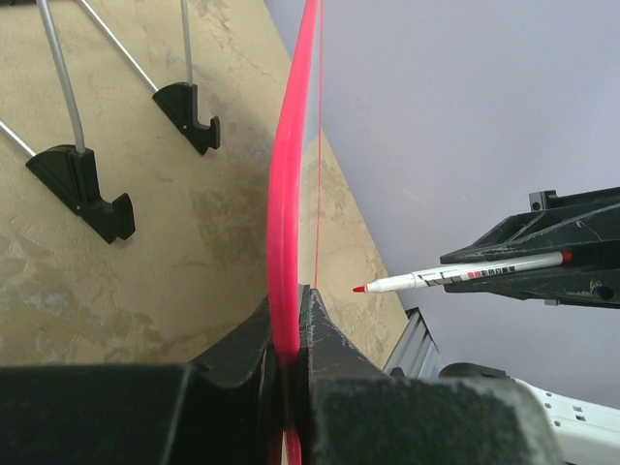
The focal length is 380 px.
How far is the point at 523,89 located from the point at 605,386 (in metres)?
0.504

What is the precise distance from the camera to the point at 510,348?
672 mm

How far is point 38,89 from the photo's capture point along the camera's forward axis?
0.267 meters

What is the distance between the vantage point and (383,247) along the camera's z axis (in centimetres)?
72.7

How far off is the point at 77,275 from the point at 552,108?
2.107 ft

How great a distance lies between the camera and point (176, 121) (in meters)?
0.368

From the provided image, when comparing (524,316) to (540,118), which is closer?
(540,118)

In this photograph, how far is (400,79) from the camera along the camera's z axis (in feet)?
2.122

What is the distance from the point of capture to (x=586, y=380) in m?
0.631

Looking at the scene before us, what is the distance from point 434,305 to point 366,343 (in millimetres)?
241

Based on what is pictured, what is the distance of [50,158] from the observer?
0.236 m

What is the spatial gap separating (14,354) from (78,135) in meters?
0.129

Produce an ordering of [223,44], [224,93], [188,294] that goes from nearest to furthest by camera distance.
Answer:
[188,294] → [224,93] → [223,44]

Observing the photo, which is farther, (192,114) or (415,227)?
(415,227)

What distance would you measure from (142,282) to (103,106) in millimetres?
152

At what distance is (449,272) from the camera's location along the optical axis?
8.63 inches

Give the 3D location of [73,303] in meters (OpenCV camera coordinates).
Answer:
(-0.152, 0.042, 0.233)

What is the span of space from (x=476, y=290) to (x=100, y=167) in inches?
11.05

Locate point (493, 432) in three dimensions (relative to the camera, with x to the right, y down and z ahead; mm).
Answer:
(18, 20, 39)

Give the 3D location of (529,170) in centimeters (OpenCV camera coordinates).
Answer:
(33.9, -10.4, 59.5)

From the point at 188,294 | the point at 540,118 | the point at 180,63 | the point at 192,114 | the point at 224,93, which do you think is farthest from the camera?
the point at 540,118

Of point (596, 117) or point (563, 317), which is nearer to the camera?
point (596, 117)

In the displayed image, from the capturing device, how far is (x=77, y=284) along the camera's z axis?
0.240 m
